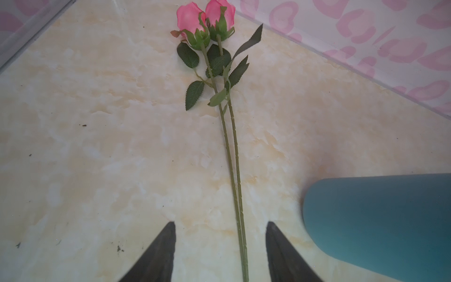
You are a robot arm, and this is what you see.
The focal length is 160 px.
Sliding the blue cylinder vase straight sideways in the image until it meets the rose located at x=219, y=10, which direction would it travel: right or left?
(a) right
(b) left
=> (b)
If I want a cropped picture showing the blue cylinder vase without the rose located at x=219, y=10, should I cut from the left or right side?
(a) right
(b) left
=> (b)
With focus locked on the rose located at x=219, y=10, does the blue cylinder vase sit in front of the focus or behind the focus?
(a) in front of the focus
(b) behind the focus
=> (a)
